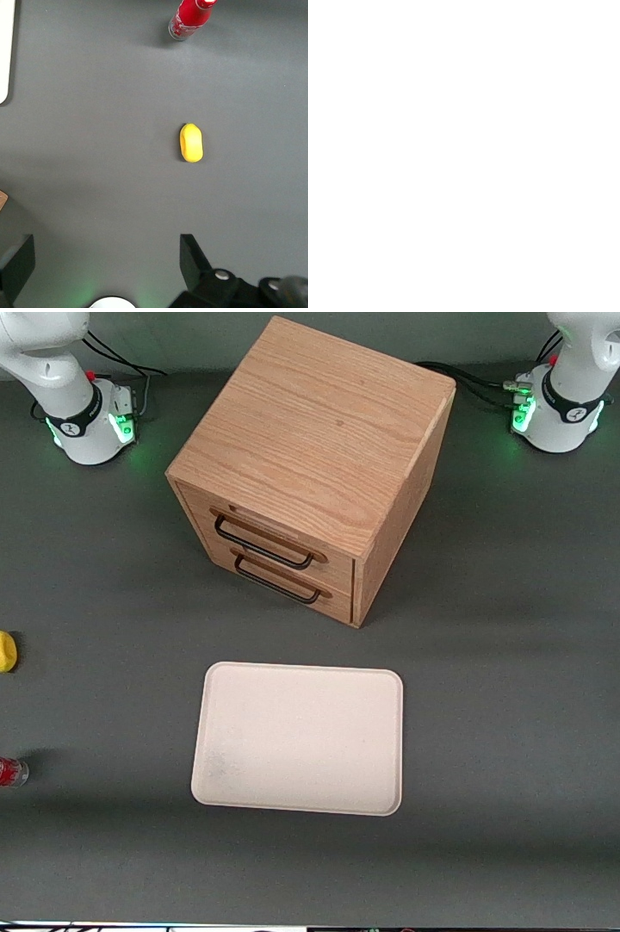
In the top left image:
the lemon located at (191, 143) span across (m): 0.05
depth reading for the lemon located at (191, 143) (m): 0.52
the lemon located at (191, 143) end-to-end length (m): 0.08
